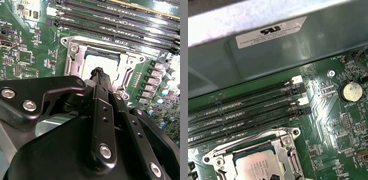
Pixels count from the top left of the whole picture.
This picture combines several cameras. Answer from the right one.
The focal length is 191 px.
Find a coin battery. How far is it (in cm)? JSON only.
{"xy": [350, 91], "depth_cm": 19.1}
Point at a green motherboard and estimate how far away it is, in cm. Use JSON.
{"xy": [338, 139], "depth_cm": 19.8}
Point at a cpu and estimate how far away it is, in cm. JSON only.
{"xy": [257, 165], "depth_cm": 18.8}
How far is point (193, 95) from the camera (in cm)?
18.6
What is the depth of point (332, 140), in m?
0.198
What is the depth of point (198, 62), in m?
0.096
